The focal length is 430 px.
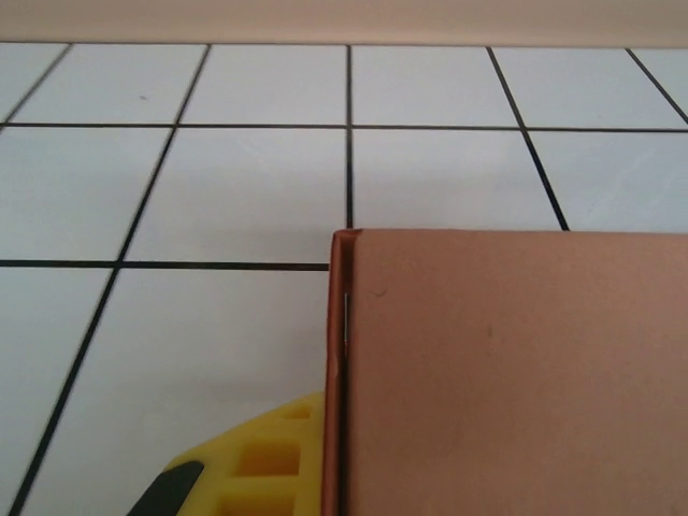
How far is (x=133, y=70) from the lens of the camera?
28.1 centimetres

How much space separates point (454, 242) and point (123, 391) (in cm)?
13.0

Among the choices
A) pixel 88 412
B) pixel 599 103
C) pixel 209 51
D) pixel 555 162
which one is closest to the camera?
pixel 88 412

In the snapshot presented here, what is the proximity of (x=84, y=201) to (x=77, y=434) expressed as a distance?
115mm

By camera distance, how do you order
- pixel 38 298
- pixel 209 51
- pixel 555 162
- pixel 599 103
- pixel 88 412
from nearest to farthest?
pixel 88 412 < pixel 38 298 < pixel 555 162 < pixel 599 103 < pixel 209 51

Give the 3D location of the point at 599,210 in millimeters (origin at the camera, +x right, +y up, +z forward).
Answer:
(124, 24, 203)

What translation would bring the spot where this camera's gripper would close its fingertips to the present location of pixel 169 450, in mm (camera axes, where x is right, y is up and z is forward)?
(-57, -27, 42)

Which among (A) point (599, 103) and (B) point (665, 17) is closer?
(A) point (599, 103)

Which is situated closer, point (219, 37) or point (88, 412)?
point (88, 412)

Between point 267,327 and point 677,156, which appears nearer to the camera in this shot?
point 267,327

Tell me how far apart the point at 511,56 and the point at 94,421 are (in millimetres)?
320

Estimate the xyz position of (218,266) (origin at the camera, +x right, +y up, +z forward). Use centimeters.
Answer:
(-5.3, -0.2, 18.2)

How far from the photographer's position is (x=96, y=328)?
0.536 feet

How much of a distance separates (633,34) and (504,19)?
9.8cm

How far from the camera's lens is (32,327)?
163 mm

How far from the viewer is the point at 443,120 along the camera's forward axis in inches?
9.74

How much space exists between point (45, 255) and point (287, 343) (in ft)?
0.386

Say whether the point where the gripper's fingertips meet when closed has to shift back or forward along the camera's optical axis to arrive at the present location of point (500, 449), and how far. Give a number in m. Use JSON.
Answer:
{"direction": "back", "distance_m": 0.036}

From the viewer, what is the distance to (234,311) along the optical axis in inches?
6.62

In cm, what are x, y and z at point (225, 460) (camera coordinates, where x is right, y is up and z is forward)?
(-1.8, -3.1, 6.5)

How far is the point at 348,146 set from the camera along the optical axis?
9.14 inches

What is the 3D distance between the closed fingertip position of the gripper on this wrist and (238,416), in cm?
6.4

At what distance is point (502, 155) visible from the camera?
228 millimetres

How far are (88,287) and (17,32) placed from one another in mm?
268

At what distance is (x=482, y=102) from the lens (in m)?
0.259

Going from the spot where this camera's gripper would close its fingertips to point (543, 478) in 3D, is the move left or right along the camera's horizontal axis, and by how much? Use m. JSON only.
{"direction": "right", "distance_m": 0.025}

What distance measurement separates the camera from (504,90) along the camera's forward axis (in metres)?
0.267
